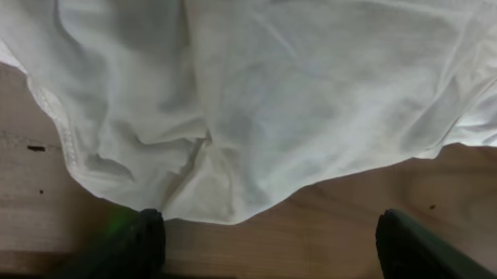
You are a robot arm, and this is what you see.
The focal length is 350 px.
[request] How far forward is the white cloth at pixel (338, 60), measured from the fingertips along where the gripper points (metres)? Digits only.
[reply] 0.066
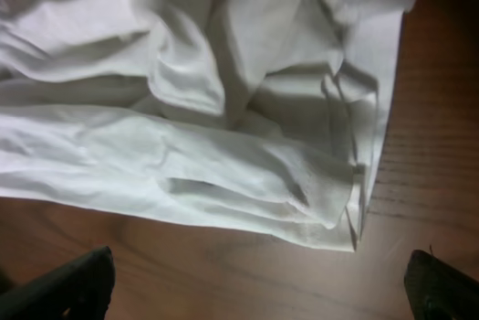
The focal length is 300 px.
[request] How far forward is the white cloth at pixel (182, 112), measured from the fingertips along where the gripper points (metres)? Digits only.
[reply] 0.065
